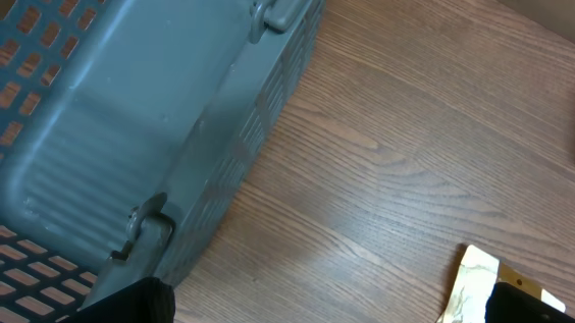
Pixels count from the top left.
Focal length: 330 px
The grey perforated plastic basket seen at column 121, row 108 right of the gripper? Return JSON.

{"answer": false}

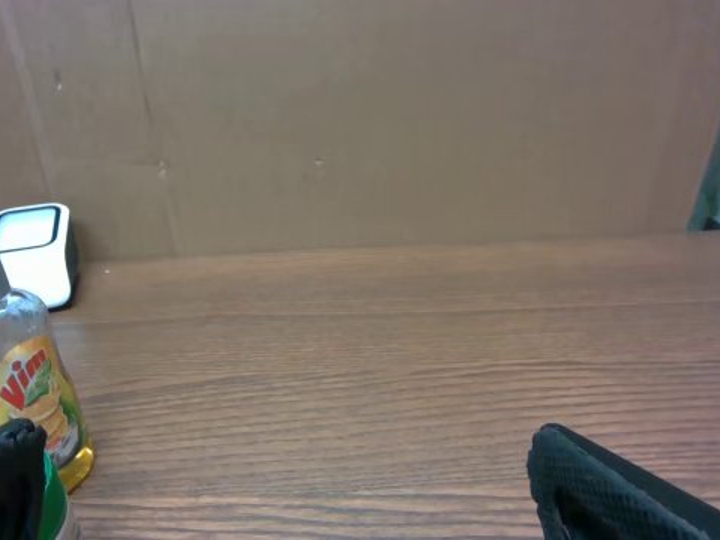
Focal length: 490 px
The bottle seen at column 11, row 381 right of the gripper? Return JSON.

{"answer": false}

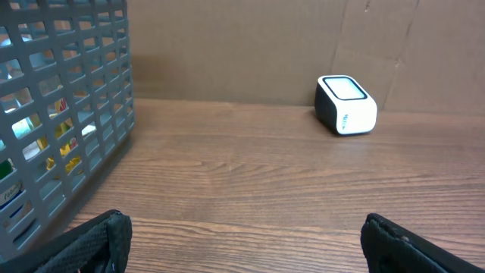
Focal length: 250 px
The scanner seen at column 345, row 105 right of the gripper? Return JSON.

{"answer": true}

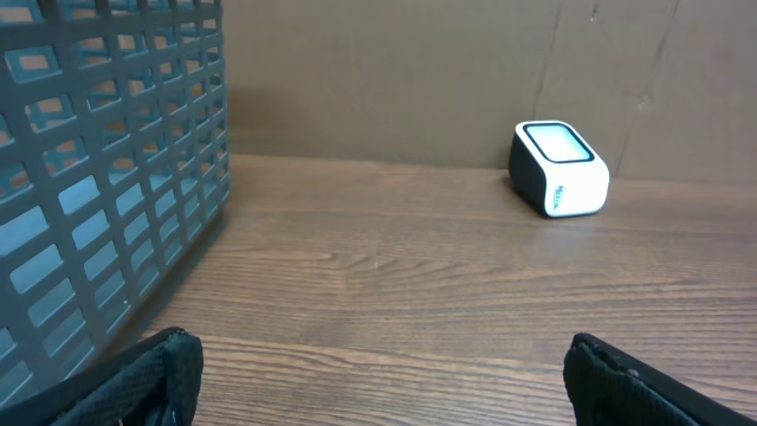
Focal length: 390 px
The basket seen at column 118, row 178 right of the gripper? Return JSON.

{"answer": false}

